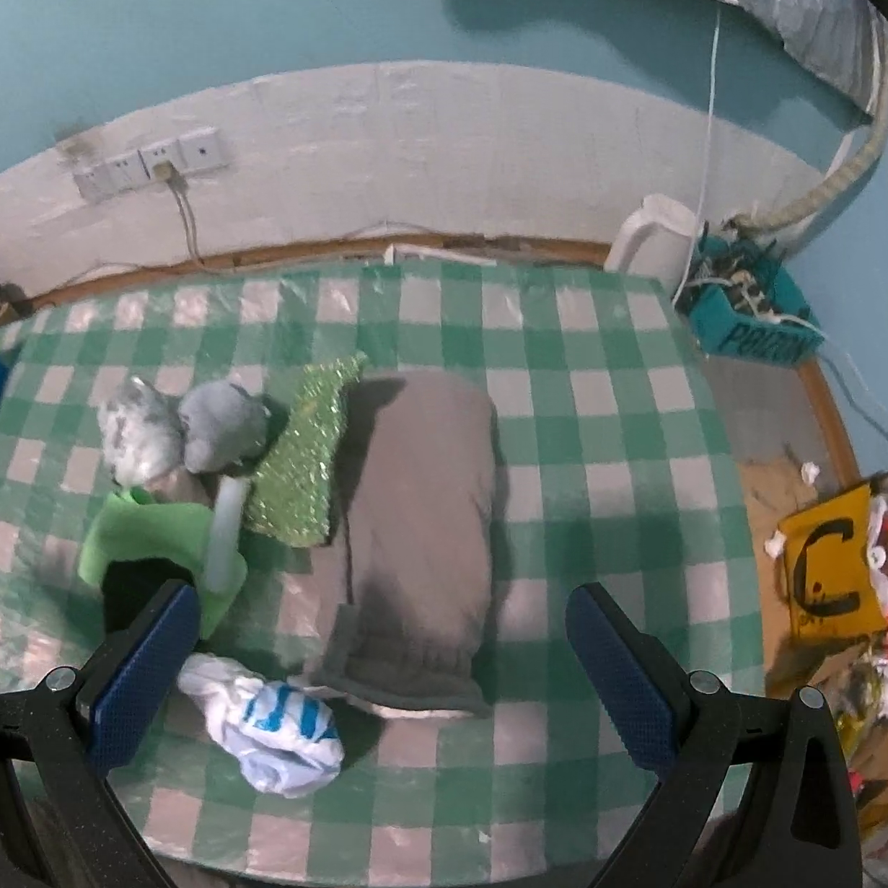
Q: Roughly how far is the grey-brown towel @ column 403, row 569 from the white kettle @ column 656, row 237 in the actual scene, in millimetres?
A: About 722 millimetres, straight-line.
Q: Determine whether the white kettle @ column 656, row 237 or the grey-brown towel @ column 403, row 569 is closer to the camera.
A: Pretty sure it's the grey-brown towel.
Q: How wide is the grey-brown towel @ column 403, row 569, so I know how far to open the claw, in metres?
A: Somewhere near 0.077 metres.
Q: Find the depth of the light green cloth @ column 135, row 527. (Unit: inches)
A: Looks like 8.6 inches.
